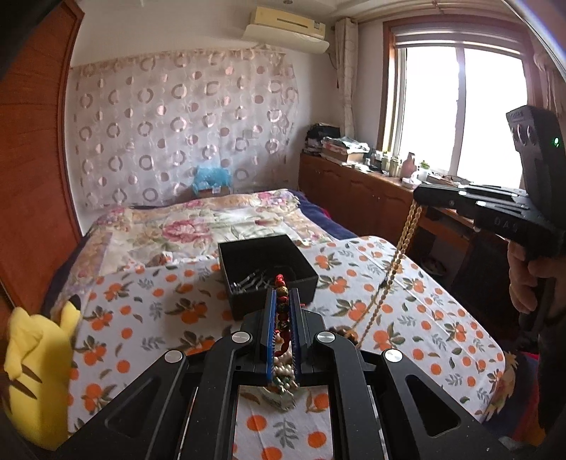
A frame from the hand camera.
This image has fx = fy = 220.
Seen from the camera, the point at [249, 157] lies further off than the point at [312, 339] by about 1.98 metres.
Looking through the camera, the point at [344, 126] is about 1.95 metres away.
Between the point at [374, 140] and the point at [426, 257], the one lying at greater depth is the point at [374, 140].
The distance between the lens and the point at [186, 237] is 1.01 metres.
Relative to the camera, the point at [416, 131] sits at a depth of 1.56 metres.
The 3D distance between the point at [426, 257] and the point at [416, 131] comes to 1.16 metres.
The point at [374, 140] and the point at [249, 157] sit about 1.26 metres from each other.
